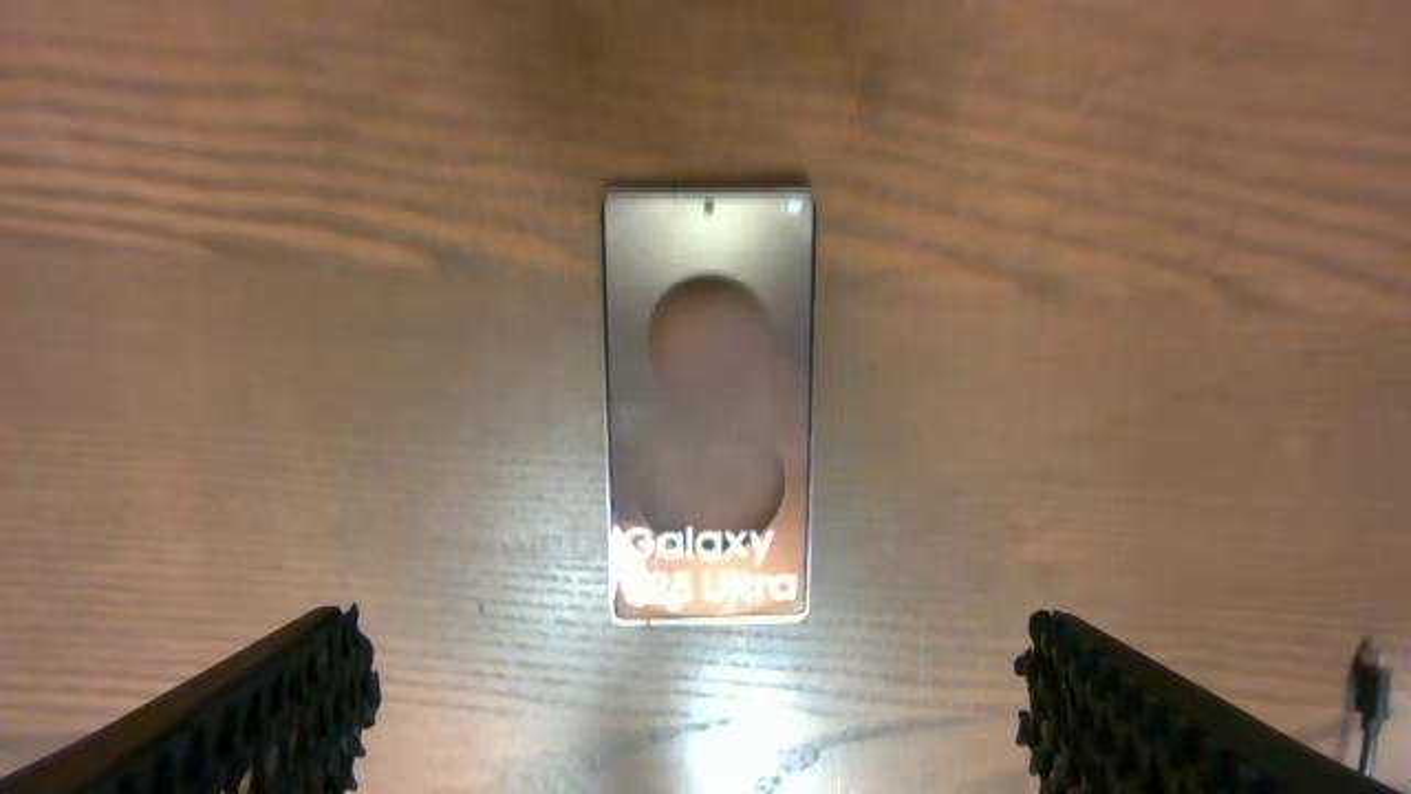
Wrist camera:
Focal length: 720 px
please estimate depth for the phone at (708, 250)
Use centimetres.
26.4 cm
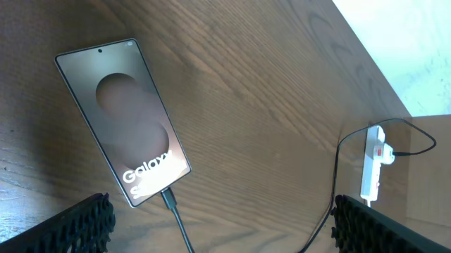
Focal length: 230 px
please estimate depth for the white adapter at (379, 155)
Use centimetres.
59.7 cm
